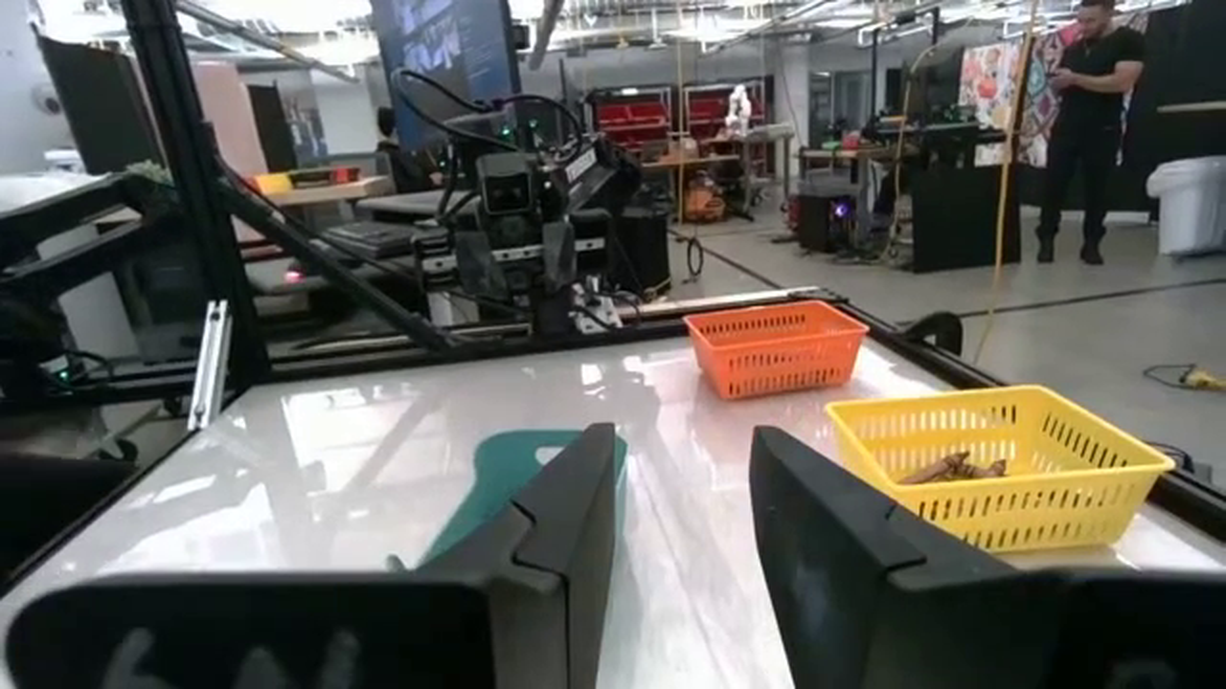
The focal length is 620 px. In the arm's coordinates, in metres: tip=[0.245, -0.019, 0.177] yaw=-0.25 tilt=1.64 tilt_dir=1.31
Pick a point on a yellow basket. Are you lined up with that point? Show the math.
Yellow basket: pixel (1069, 494)
Where the gripper would land if it went straight down: below the picture
Error right in the picture ≈ 0.214 m
Error up in the picture ≈ 0.184 m
Picture right, in the arm's axes = (cos(yaw), sin(yaw)) = (cos(-0.25), sin(-0.25)) = (0.969, -0.247)
Picture up, in the arm's axes = (-sin(yaw), cos(yaw)) = (0.247, 0.969)
Move = error right × picture right + error up × picture up = 0.214 × (0.969, -0.247) + 0.184 × (0.247, 0.969) = (0.253, 0.125) m
Target = tip + move = (0.245, -0.019) + (0.253, 0.125) = (0.498, 0.106) m
Length of the move = √(0.253² + 0.125²) = 0.282 m
Lined up (within 0.02 m)? 0.282 ≥ 0.02, so no
